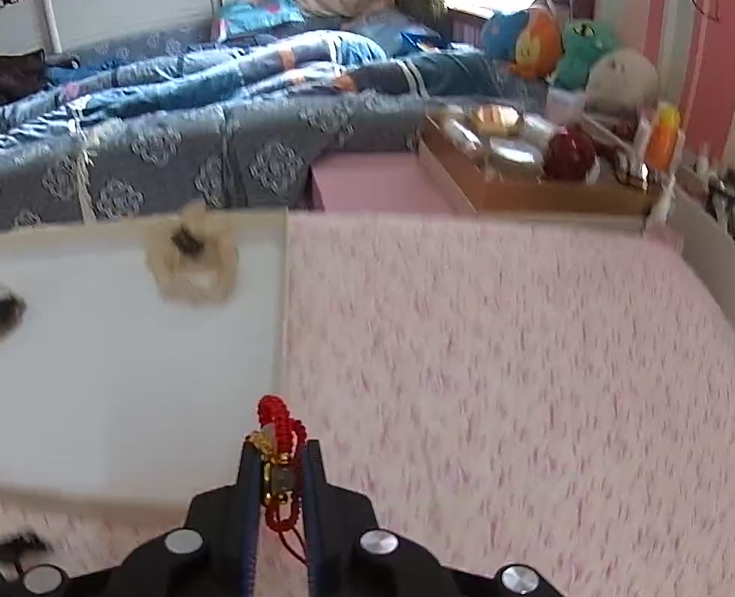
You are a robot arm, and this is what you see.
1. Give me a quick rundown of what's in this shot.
A black gripper holds a red braided cord with gold-coloured parts over a pink patterned surface and a white tray-like area, with a bed, plush toys and a box of assorted items behind.
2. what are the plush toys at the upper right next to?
The bed
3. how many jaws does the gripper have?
Two jaws
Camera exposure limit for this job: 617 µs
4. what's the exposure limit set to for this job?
The exposure limit is 617 µs.
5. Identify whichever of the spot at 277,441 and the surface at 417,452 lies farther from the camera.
the surface at 417,452
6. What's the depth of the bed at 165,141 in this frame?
65.8 centimeters
